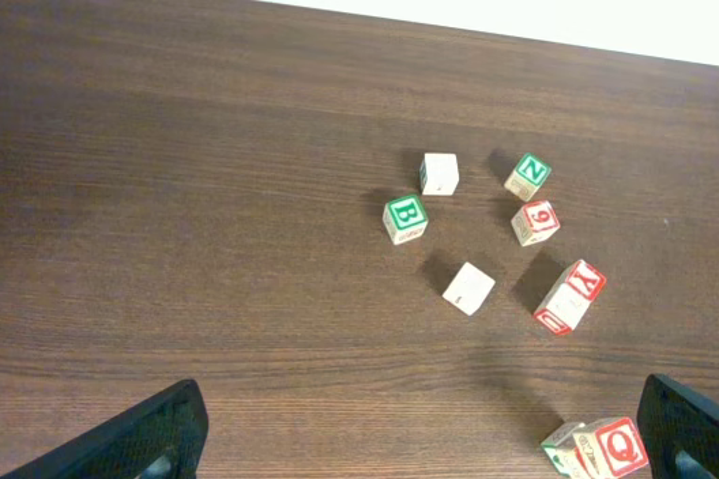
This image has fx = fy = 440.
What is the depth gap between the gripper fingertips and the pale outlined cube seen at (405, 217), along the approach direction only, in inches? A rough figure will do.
12 in
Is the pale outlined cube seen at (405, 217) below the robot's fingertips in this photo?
No
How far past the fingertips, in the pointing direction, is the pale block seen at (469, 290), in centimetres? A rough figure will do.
25 cm
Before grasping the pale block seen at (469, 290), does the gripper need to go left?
No
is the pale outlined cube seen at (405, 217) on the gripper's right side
No
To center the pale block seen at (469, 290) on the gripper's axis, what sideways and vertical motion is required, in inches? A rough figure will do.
1 in right, 5 in down
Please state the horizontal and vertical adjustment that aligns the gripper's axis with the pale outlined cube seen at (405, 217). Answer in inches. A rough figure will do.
1 in left, 3 in down
